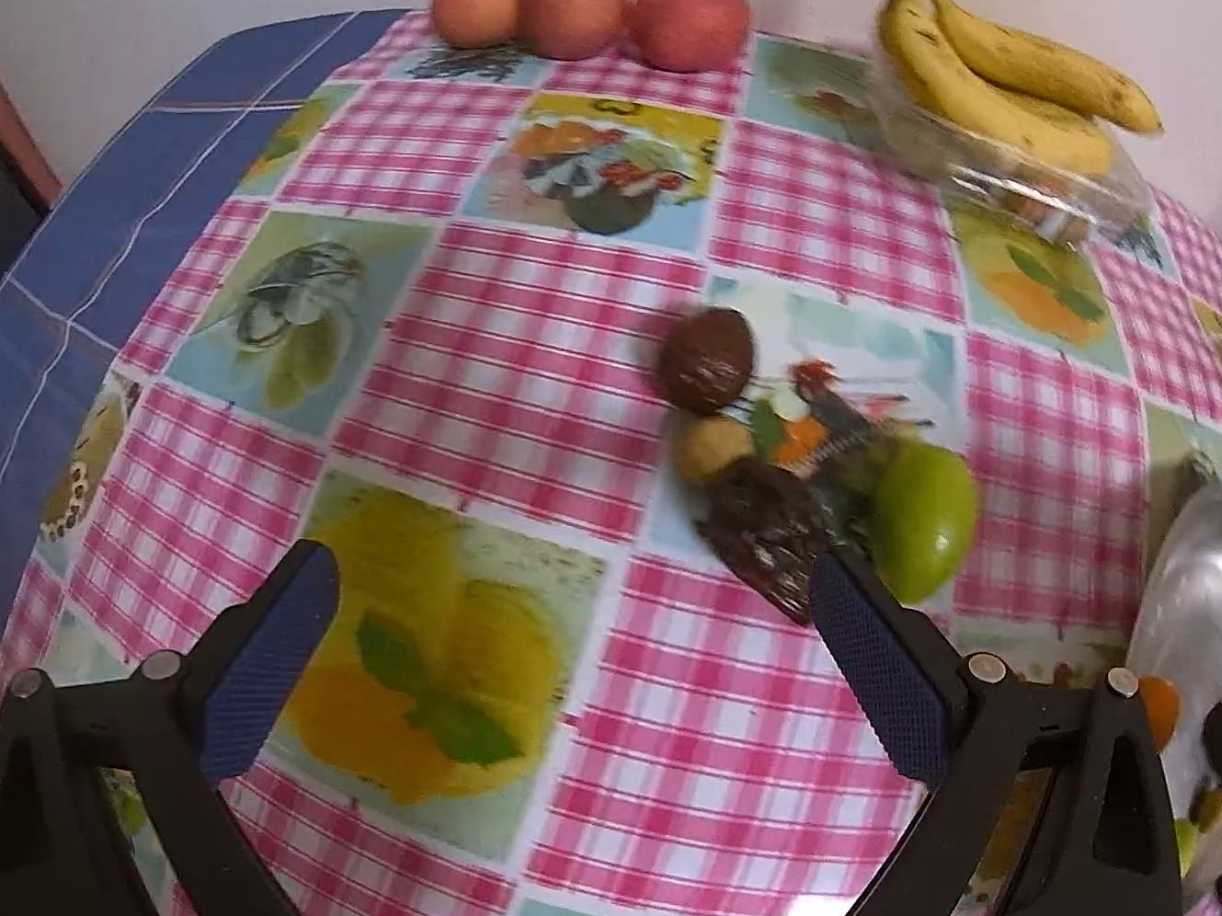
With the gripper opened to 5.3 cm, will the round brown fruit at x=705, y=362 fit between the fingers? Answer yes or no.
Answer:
Yes
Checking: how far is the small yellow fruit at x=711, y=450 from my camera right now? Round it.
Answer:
About 18 cm
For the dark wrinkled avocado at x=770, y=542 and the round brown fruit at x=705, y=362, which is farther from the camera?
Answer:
The round brown fruit
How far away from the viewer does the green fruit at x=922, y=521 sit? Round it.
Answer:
About 15 cm
